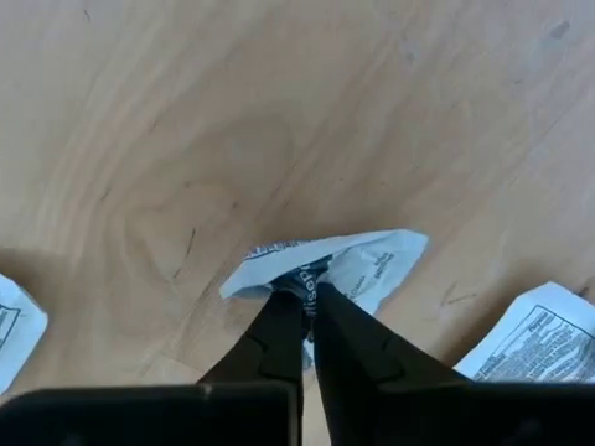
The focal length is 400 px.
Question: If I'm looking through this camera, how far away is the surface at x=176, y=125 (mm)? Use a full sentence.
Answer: The z-distance from the camera to the surface at x=176, y=125 is 87 millimeters.

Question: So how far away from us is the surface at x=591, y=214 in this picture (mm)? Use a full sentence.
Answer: From the viewpoint of this photo, the surface at x=591, y=214 is 111 millimeters away.

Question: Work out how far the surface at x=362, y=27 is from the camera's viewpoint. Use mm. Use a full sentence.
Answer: From the viewpoint of this photo, the surface at x=362, y=27 is 85 millimeters away.

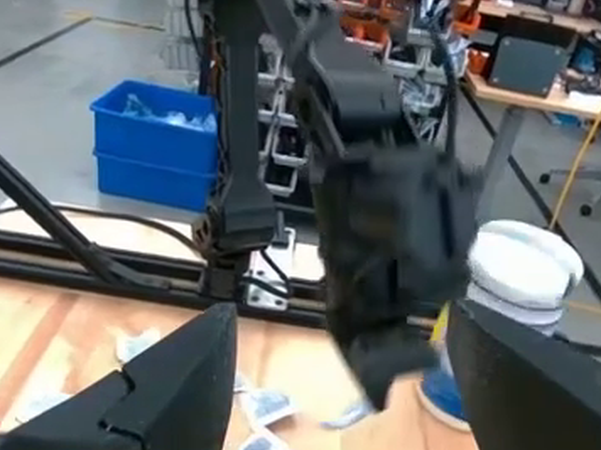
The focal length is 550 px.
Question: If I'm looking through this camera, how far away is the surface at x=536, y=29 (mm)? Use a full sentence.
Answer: The z-distance from the camera to the surface at x=536, y=29 is 2152 millimeters.

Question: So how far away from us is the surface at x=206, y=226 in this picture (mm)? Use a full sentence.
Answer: From the viewpoint of this photo, the surface at x=206, y=226 is 642 millimeters away.

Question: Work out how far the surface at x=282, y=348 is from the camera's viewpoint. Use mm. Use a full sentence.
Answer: From the viewpoint of this photo, the surface at x=282, y=348 is 667 millimeters away.

